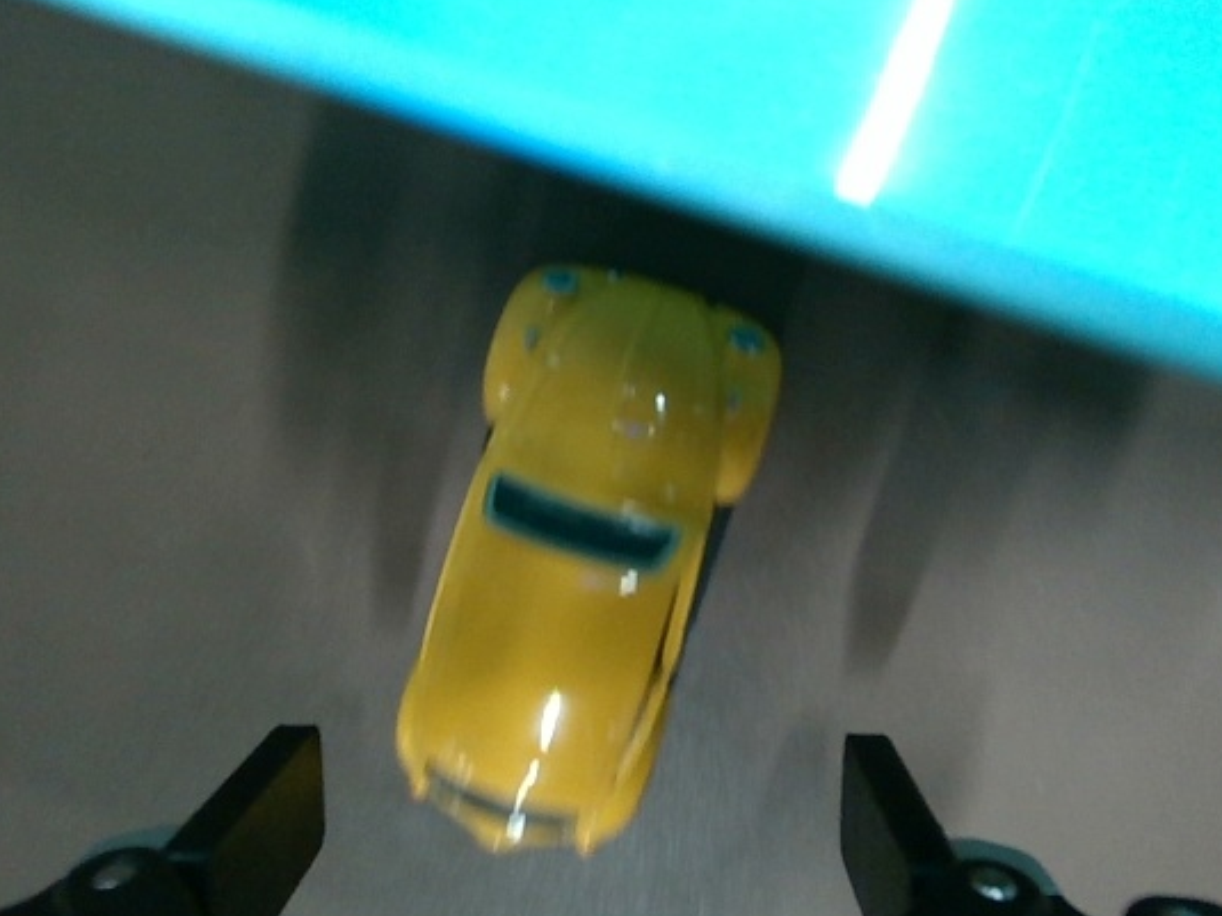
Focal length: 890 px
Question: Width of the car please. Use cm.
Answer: 4.2 cm or so.

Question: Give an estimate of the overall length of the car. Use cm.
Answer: 10.1 cm.

